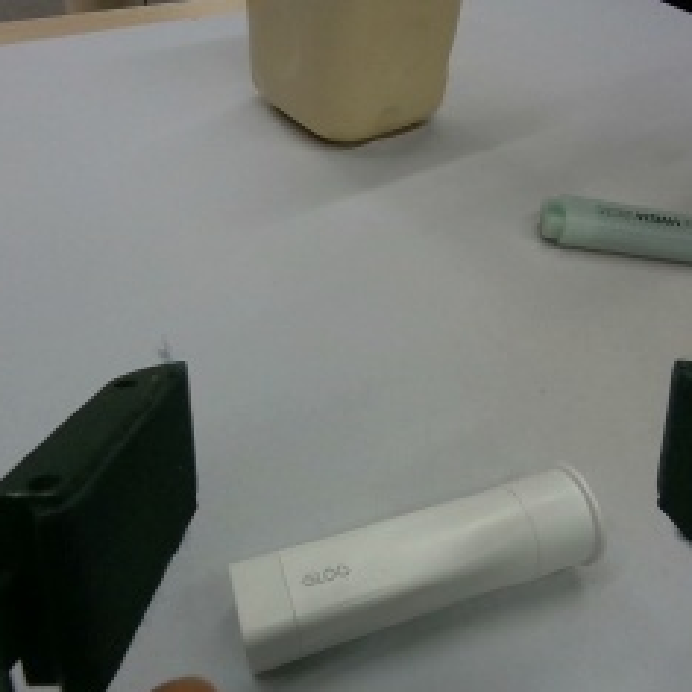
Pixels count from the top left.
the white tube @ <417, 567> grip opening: 0.9 inches
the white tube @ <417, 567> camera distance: 5.5 inches
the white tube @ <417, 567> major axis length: 3.4 inches
